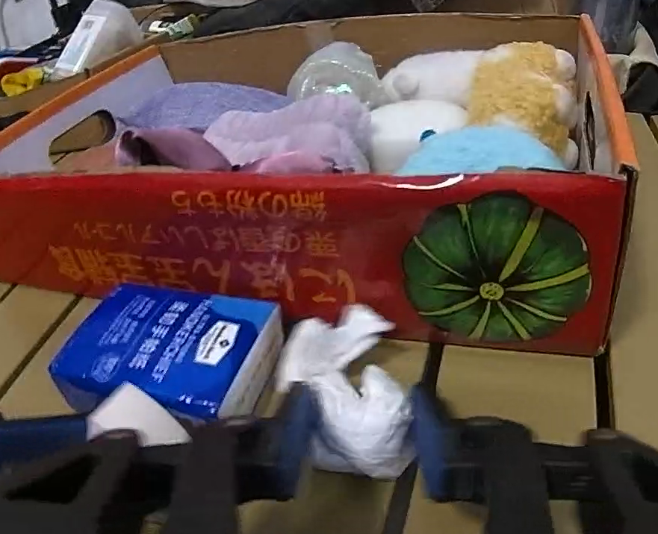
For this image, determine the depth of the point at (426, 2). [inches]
19.9
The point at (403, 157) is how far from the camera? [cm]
26.0
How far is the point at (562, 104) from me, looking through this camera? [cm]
23.8
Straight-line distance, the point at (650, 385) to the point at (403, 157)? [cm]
15.4
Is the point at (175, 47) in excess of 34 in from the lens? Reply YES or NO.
NO
